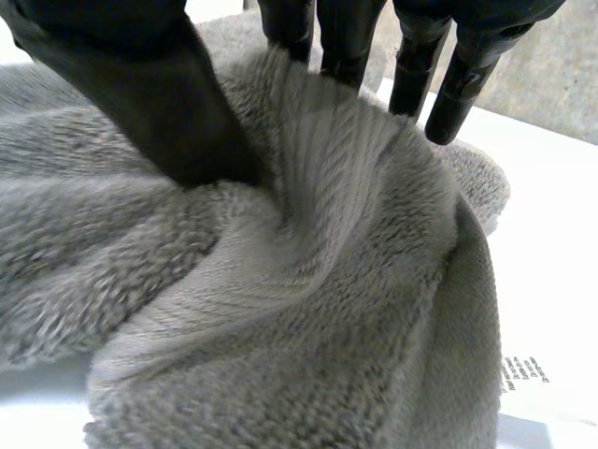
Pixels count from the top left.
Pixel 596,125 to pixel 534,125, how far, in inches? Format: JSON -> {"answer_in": 2.7}
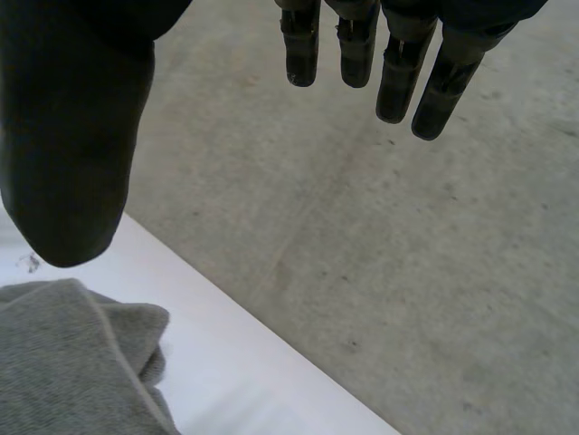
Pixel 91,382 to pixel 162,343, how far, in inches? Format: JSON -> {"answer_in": 7.6}
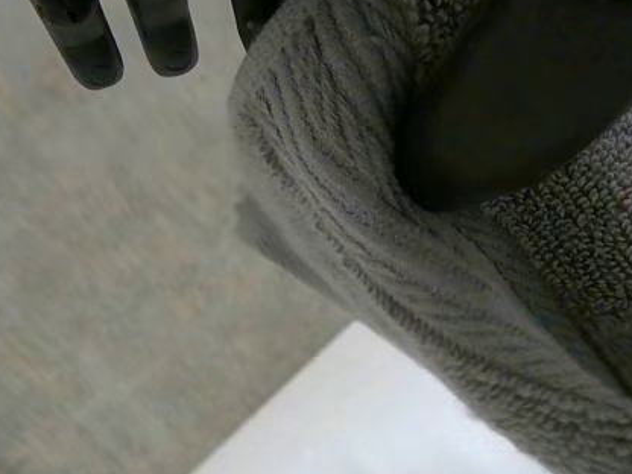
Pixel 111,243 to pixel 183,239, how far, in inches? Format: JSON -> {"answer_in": 2.9}
